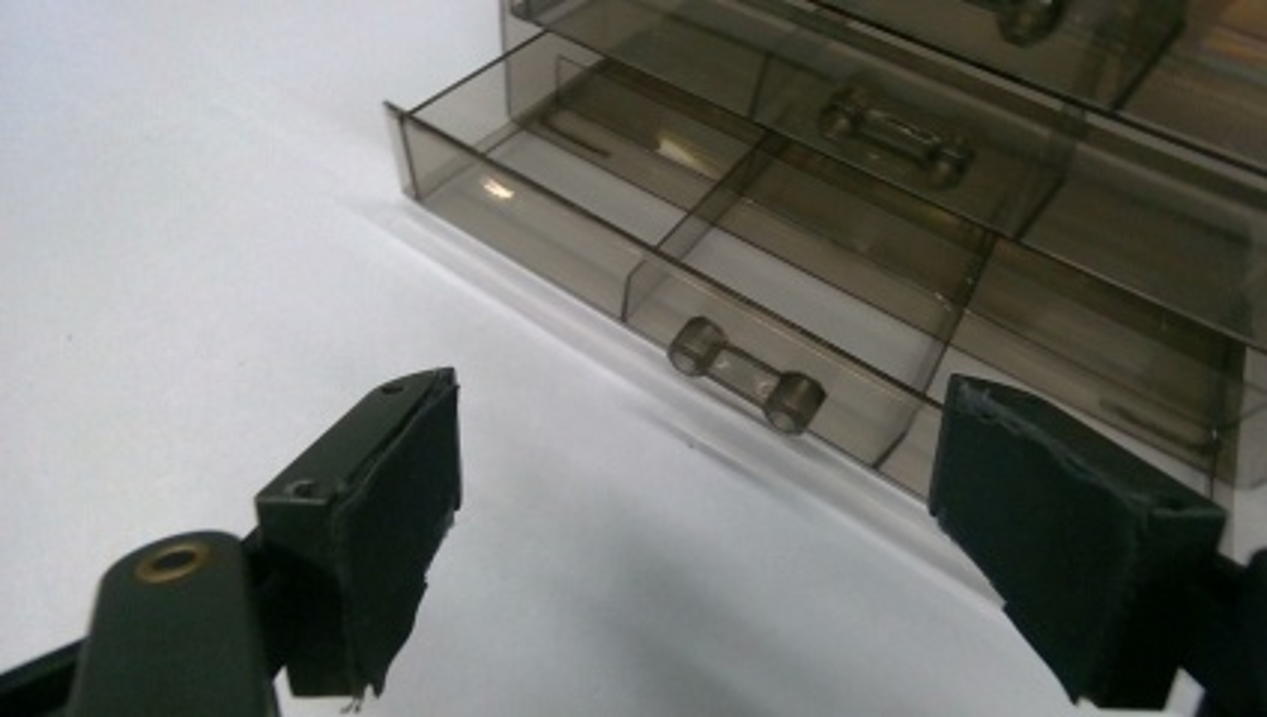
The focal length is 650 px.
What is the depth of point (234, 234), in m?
0.178
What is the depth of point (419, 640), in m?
0.123
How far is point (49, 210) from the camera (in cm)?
17.7
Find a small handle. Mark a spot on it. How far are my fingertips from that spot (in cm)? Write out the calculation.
Where the fingertips would meet: pixel (684, 396), depth ≈ 11.2 cm
Small handle: pixel (790, 395), depth ≈ 14.0 cm
Forward = object depth - fingertip depth = 14.0 - 11.2 = 2.8 cm
Right of the fingertips ≈ 2.5 cm
Down from the fingertips ≈ 0.2 cm
Distance = √(forward² + right² + down²) = √(2.8² + 2.5² + 0.2²) = 3.8 cm
